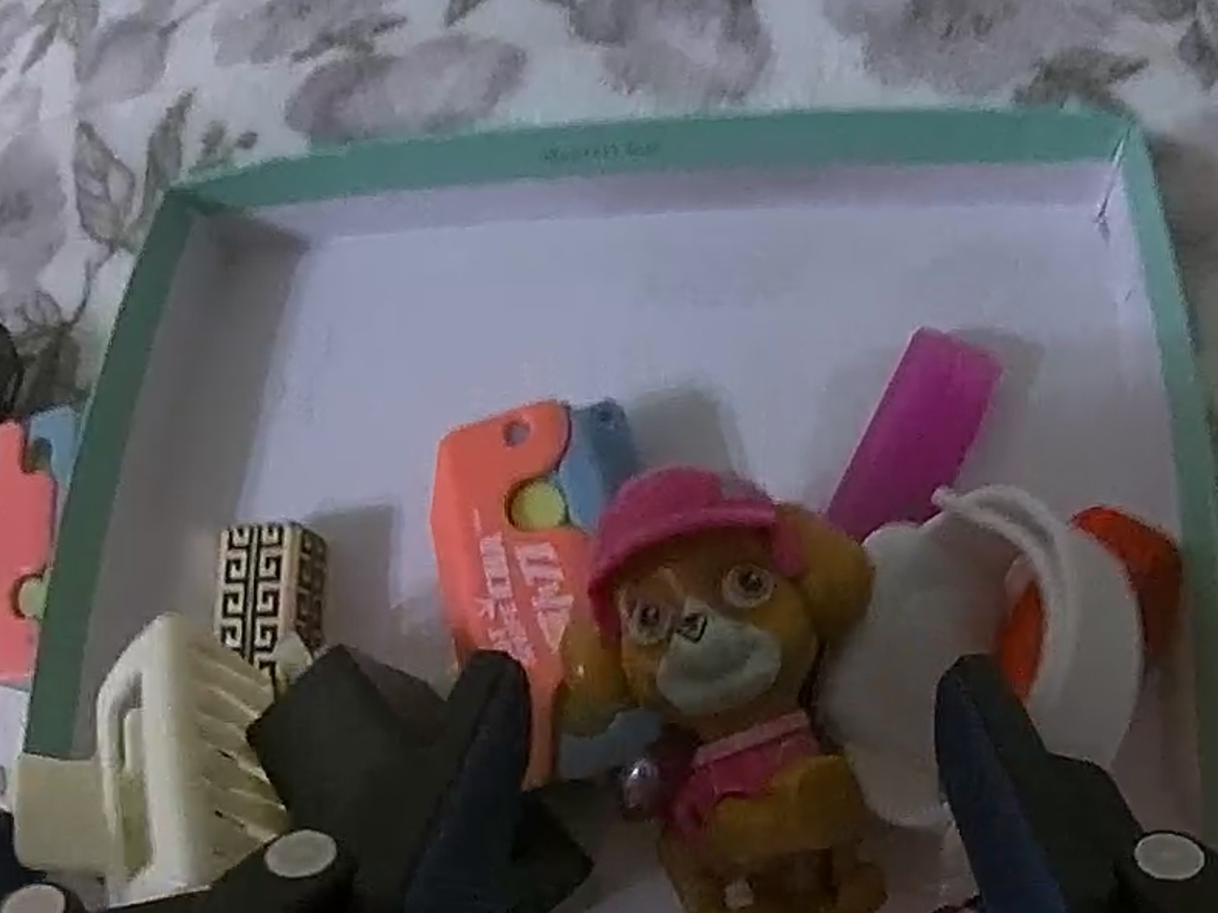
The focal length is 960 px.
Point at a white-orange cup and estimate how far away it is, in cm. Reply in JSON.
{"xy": [1065, 618], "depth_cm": 12.6}
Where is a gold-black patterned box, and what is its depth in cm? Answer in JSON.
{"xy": [276, 579], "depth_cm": 17.5}
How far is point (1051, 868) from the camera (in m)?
0.075
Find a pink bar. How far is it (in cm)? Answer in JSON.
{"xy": [918, 432], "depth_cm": 17.8}
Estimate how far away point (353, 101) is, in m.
0.243
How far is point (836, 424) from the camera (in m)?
0.190
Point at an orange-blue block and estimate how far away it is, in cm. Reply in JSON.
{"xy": [523, 525], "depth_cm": 16.8}
